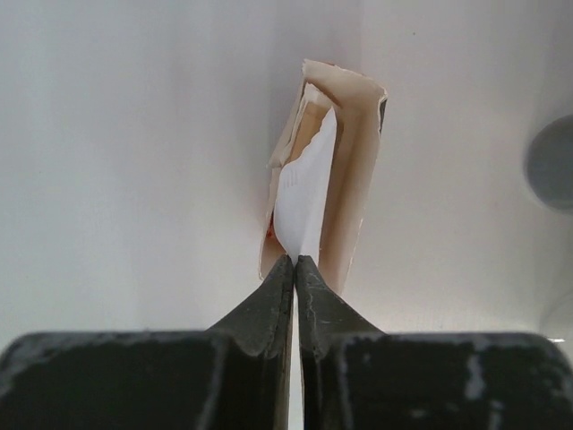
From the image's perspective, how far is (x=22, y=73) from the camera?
366 mm

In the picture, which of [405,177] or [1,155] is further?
[1,155]

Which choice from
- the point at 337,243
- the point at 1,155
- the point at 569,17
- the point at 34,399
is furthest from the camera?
the point at 1,155

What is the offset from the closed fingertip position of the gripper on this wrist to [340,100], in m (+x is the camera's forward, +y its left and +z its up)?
(0.098, -0.032, 0.092)

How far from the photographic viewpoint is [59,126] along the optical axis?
0.371 m

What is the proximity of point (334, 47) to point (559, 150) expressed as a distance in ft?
0.741

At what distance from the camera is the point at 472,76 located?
0.338 metres

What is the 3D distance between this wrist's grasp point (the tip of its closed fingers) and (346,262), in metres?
0.109

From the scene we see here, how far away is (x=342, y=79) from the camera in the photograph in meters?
0.228

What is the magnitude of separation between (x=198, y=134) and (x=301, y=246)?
0.253 metres

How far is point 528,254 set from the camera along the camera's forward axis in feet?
1.172

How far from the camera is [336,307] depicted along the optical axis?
0.091m

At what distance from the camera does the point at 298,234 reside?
144mm

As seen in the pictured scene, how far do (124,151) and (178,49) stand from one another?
0.108m

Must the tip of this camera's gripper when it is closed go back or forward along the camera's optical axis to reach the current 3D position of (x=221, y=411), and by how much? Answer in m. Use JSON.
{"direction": "back", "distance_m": 0.115}

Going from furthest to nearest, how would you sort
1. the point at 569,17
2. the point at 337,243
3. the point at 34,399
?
the point at 569,17
the point at 337,243
the point at 34,399

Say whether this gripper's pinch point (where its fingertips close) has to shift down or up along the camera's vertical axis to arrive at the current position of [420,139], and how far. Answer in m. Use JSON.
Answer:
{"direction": "up", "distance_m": 0.088}

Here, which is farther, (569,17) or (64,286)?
(64,286)

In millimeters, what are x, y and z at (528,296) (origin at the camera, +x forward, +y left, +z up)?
(364, -236, -80)

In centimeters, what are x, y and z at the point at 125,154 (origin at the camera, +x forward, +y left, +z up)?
(37.1, 15.3, 5.8)

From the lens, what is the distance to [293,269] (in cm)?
12.8

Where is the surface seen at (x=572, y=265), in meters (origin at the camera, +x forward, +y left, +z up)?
(0.356, -0.274, -0.048)

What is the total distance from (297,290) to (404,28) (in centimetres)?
31.0

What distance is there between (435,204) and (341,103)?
162mm

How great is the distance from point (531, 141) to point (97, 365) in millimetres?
399

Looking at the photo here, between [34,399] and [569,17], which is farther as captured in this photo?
[569,17]

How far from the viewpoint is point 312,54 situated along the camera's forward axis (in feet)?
1.133
